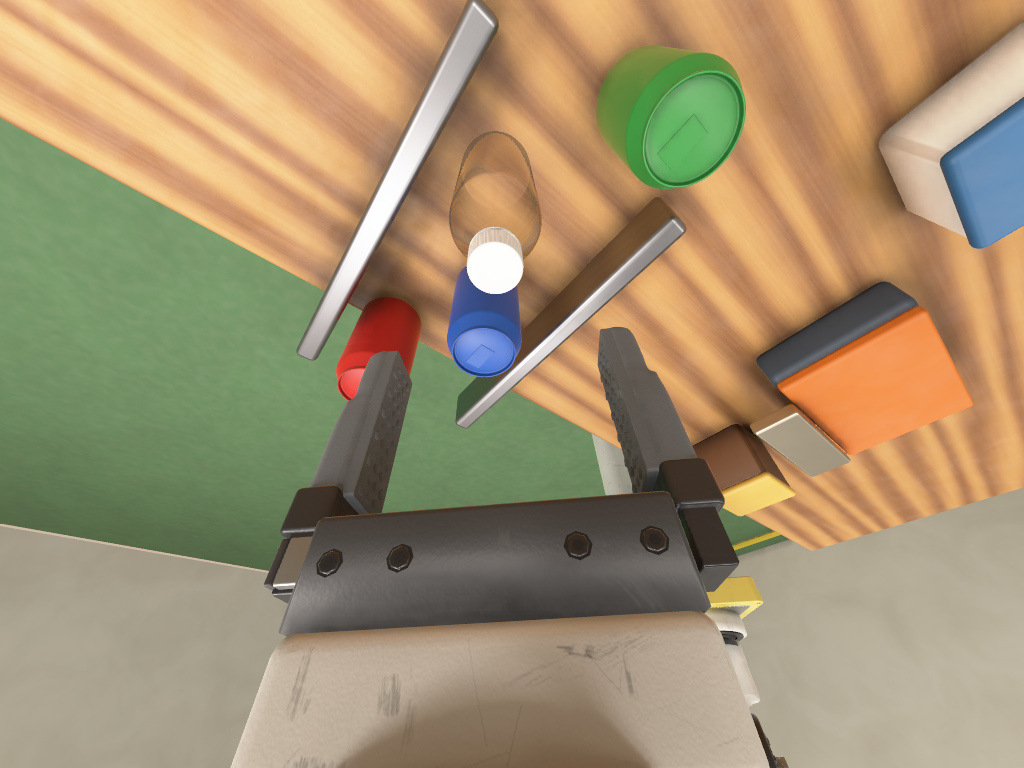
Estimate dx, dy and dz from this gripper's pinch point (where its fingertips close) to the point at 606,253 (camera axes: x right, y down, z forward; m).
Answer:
(0.097, -0.119, 0.227)

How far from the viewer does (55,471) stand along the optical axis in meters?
1.979

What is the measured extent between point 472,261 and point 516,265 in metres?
0.023

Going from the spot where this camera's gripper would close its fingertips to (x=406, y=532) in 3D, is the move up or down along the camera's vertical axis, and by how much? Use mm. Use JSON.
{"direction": "down", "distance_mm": 37}

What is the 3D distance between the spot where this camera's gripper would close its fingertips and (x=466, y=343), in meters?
0.180

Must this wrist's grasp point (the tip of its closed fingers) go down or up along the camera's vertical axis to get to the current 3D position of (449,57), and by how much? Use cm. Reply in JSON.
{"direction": "up", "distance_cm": 19.3}

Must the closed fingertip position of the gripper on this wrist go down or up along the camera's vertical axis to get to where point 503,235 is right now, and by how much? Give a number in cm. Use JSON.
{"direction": "up", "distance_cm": 6.8}

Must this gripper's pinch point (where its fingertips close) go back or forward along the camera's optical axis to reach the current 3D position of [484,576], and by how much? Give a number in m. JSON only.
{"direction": "back", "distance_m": 0.069}

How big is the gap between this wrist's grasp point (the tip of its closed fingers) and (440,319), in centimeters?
31.4

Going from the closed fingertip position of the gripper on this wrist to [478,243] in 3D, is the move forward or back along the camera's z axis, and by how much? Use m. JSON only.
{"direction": "forward", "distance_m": 0.056}

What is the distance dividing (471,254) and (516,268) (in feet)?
0.080

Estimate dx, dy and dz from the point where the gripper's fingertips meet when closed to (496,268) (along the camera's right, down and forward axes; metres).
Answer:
(-0.004, -0.051, 0.061)

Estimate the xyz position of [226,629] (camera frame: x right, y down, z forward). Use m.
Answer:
(-2.192, 1.885, 2.789)

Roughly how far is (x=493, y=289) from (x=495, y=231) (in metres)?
0.030

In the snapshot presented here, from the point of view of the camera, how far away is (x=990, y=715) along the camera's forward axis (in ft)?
6.375

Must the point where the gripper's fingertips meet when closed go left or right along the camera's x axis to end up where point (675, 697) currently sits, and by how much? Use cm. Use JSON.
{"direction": "right", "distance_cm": 2.5}

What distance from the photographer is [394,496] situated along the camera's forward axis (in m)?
2.276

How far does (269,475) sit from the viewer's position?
2067 mm

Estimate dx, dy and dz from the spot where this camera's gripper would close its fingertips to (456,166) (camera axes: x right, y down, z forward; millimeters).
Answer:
(-44, -179, 185)

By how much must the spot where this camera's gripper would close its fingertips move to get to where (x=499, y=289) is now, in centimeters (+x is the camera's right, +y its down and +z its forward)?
(-0.3, -4.2, 6.9)
